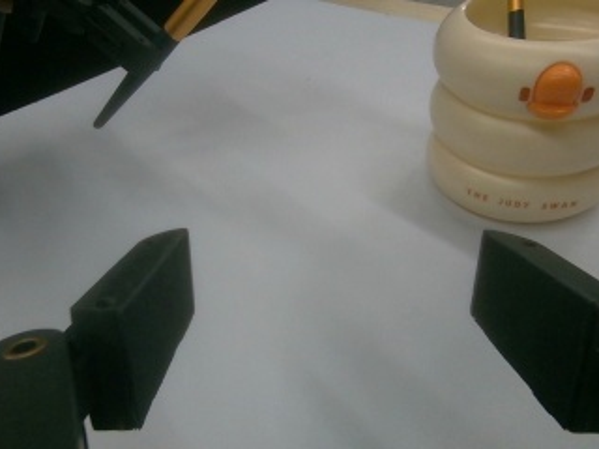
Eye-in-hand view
30 centimetres — is the surface at <407, 341> closer than that to the camera? yep
What depth would a depth sensor at the camera report for the cup seen at <545, 120>? 18.2 centimetres
How far is the surface at <225, 227> from me, looking through this camera? 26.6 centimetres
From the camera's viewpoint, is the surface at <221, 337> closer in than the surface at <135, 253>? nope
Say how far the cup seen at <545, 120> is from the surface at <225, 227>. 18.6 centimetres
If you stretched a string from the surface at <135, 253> straight to the surface at <379, 408>, how long would it be? 13.3 centimetres
Checking: how far is the surface at <298, 388> from my camera right now? 18.5 centimetres
From this vantage point, how far off is the surface at <379, 408>? 17.3 centimetres
